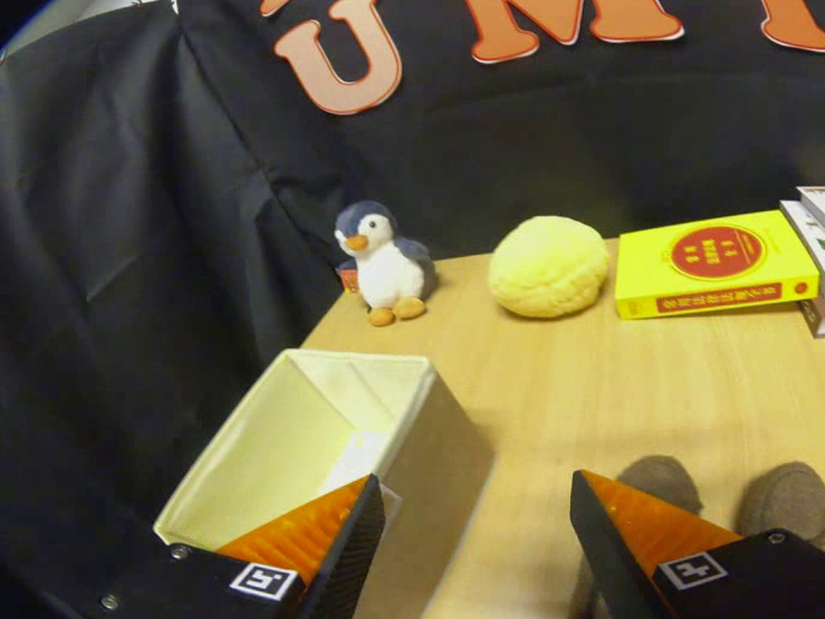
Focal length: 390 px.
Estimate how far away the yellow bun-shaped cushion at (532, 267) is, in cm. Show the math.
Physical size ≈ 15.6 cm
Edge pixels: (489, 267), (608, 267)
Size in the image = 608 - 489 = 119 px
Distance from the camera = focal length * physical size / size in the image = 390 * 15.6 / 119 = 51.1 cm
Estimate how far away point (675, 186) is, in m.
0.586
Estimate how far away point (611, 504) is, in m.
0.110
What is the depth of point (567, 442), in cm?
37.7
